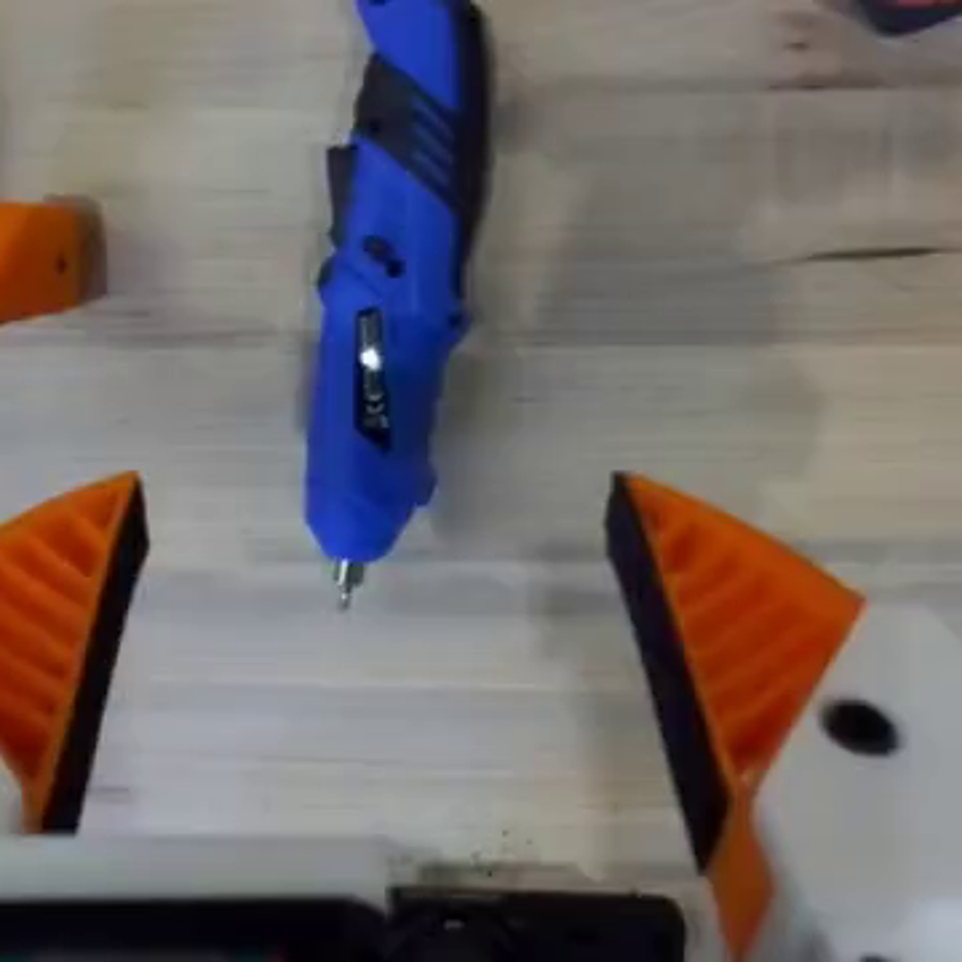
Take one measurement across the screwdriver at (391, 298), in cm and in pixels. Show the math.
Real size ~ 5.0 cm
Opposite edges: (318, 293), (460, 304)
Size in pixels = sqrt((460 - 318)**2 + (304 - 293)**2) = 142 px
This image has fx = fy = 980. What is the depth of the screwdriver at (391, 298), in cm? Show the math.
Distance = focal length * real size / size in pixels = 980 * 5.0 / 142 = 34.5 cm
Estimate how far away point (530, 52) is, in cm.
35.2
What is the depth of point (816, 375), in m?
0.37
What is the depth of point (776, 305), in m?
0.37
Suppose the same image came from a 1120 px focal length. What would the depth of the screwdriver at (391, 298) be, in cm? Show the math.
Distance = focal length * real size / size in pixels = 1120 * 5.0 / 142 = 39.4 cm
